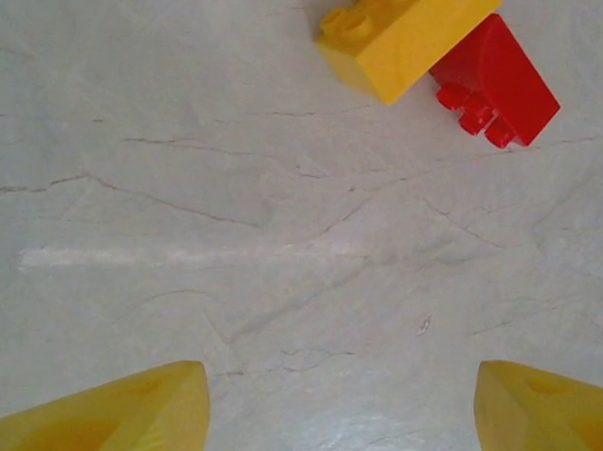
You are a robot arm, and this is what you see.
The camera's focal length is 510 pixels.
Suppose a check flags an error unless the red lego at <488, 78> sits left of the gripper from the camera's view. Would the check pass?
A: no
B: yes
A
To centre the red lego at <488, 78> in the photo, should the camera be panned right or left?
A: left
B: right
B
